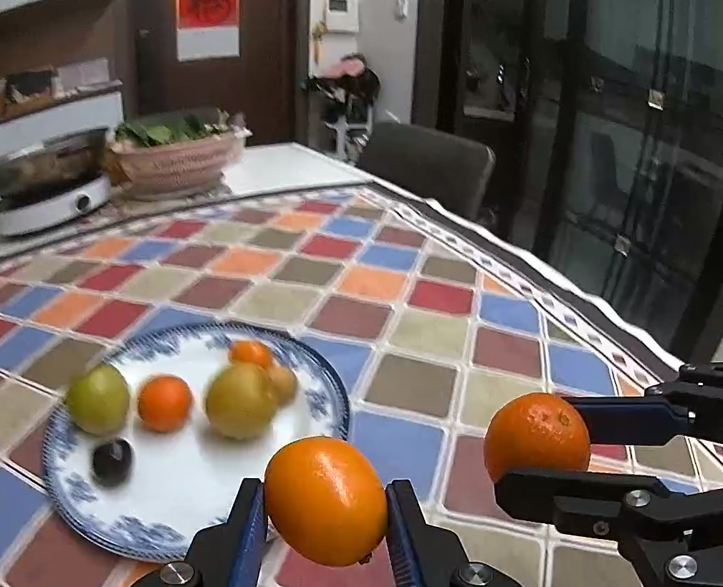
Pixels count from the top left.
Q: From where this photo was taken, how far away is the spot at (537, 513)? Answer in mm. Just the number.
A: 119
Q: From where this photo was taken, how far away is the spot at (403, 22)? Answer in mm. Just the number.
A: 1813
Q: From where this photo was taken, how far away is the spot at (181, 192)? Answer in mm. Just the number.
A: 744
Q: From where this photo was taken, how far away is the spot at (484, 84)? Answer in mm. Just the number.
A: 2513
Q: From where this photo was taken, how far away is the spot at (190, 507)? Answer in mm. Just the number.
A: 217
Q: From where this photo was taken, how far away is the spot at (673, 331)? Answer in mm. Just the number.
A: 1107
